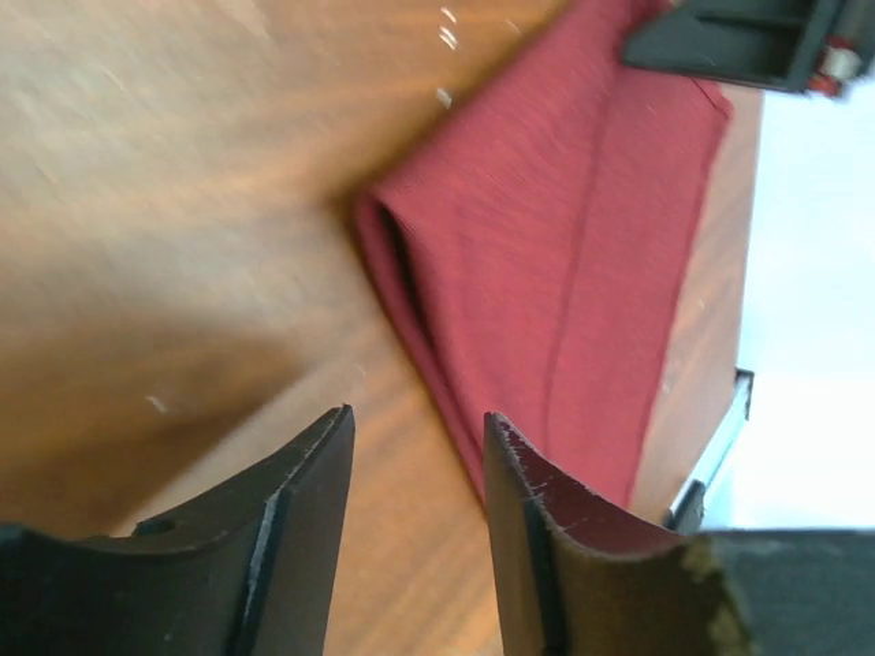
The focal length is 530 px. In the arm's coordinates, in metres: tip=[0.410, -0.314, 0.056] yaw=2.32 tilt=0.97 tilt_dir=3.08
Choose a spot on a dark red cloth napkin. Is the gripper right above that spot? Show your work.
Dark red cloth napkin: at (527, 242)
Spot straight below the gripper: (330, 386)
Error right in the picture ≈ 0.107 m
Error up in the picture ≈ 0.042 m
Picture right, in the arm's axes = (cos(yaw), sin(yaw)) = (cos(2.32), sin(2.32)) = (-0.681, 0.732)
Picture up, in the arm's axes = (-sin(yaw), cos(yaw)) = (-0.732, -0.681)
Move = error right × picture right + error up × picture up = 0.107 × (-0.681, 0.732) + 0.042 × (-0.732, -0.681) = (-0.104, 0.050) m
New position = tip + move = (0.410, -0.314) + (-0.104, 0.050) = (0.306, -0.264) m
Distance to move = √((-0.104)² + 0.050²) = 0.115 m
Lined up (within 0.02 m)? 0.115 ≥ 0.02, so no
